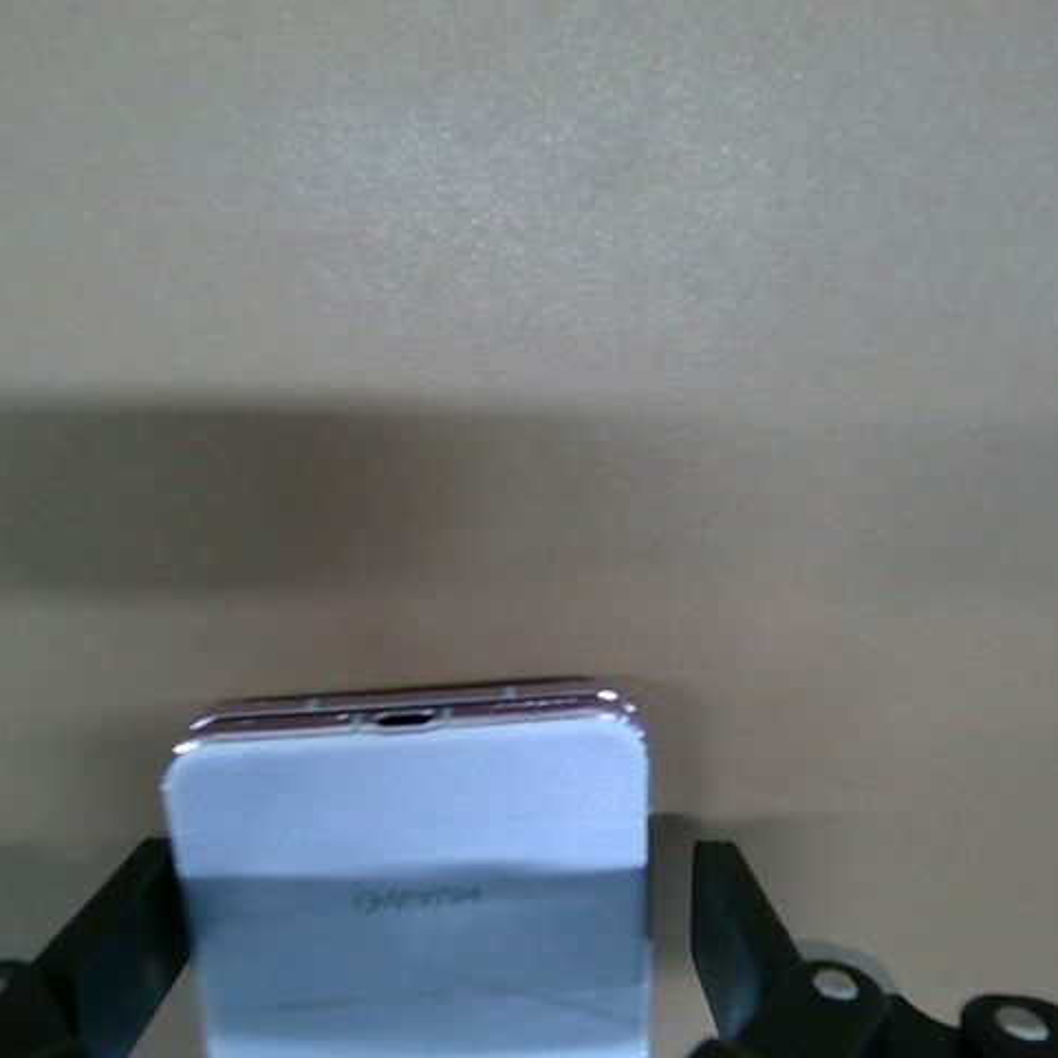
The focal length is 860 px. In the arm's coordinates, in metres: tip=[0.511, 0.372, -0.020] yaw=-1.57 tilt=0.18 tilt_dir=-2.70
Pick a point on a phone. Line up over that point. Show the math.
Phone: pixel (413, 865)
Where the gripper would land: (442, 861)
Error right in the picture ≈ -0.004 m
Error up in the picture ≈ 0.018 m
Picture right, in the arm's axes = (cos(yaw), sin(yaw)) = (cos(-1.57), sin(-1.57)) = (0.001, -1.000)
Picture up, in the arm's axes = (-sin(yaw), cos(yaw)) = (1.000, 0.001)
Move = error right * picture right + error up * picture up = -0.004 * (0.001, -1.000) + 0.018 * (1.000, 0.001) = (0.018, 0.004) m
Target = tip + move = (0.511, 0.372) + (0.018, 0.004) = (0.529, 0.376) m
Distance to move = sqrt(0.018^2 + 0.004^2) = 0.018 m
Lined up already (within 0.02 m)? 0.018 < 0.02, so yes
